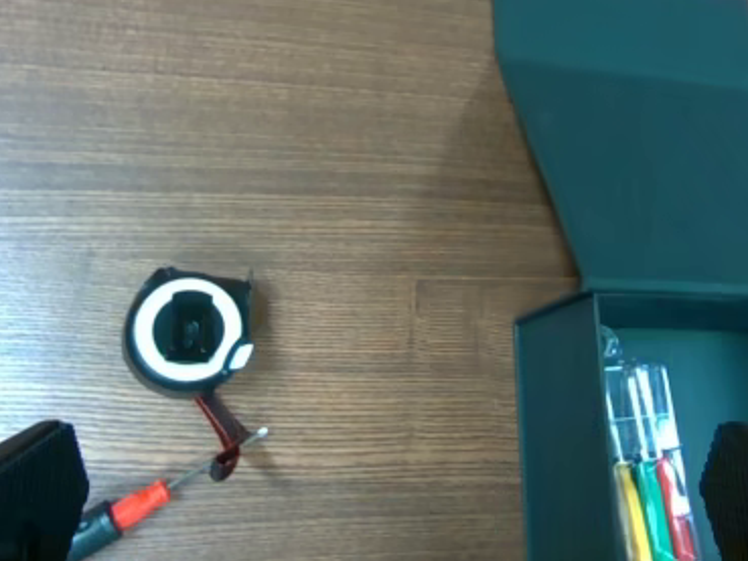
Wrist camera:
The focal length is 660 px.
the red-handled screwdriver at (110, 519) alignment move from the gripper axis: 121 millimeters to the left, 162 millimeters down
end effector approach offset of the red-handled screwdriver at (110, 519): 121 millimeters
